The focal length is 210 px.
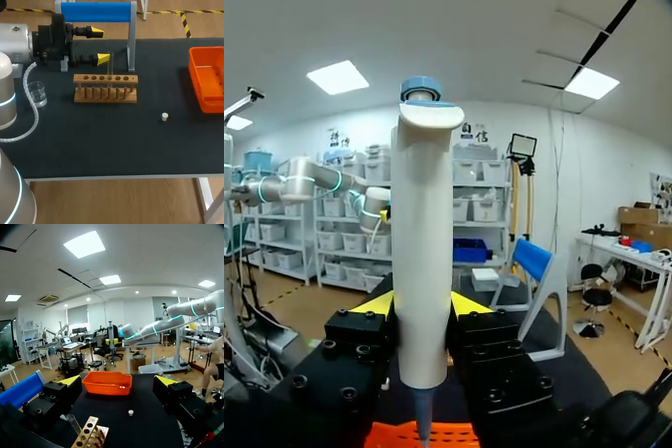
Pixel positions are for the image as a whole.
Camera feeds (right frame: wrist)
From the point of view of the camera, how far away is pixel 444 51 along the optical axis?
1.523 meters

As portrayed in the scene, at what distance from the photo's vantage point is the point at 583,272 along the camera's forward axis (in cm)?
167.9

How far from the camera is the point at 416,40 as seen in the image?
1349mm

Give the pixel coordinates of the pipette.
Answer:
[422,253]

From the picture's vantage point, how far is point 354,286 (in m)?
2.302

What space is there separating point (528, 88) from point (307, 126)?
3.480 meters

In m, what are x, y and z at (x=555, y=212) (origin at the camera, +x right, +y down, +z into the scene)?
(1.502, -0.146, 2.639)

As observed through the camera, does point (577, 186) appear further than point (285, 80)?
Yes

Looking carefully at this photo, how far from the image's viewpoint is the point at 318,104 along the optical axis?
7.509ft

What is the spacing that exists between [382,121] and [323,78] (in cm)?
111.5

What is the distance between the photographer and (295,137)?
2702 mm

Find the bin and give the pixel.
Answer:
[389,441]

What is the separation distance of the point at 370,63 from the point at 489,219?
2.115m

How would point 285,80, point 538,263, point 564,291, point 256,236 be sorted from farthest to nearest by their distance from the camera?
point 256,236 → point 285,80 → point 538,263 → point 564,291

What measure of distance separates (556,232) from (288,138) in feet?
15.243

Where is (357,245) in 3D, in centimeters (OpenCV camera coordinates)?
(-105.1, 25.5, 227.3)

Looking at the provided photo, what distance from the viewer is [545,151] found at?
2605 millimetres

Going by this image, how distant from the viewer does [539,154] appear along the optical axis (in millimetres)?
2613

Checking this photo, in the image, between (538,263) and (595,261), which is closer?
(538,263)
